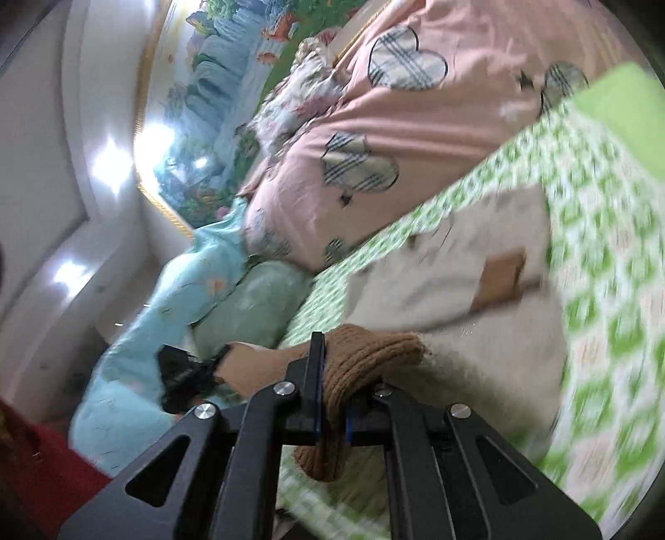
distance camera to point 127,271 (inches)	93.0
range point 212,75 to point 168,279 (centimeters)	90.9
